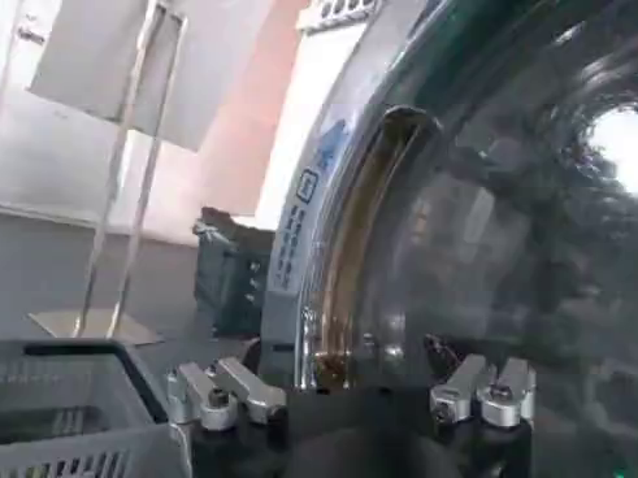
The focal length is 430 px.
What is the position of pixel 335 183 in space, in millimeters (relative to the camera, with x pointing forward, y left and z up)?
(312, -12, 40)

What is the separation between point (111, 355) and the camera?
81.0 cm

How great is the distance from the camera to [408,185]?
32.8 centimetres

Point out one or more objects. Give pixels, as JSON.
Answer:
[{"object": "chrome ring", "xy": [322, 246]}]

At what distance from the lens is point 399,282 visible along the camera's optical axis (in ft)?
1.106

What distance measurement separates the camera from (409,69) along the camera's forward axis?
0.291 metres

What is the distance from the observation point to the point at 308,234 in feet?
1.046

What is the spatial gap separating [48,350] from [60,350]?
1.8cm

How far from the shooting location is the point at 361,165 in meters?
0.312

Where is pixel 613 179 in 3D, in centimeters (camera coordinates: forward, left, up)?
(27.9, -19.5, 3.9)

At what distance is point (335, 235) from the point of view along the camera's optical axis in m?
0.319

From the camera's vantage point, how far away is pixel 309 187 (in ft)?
1.055
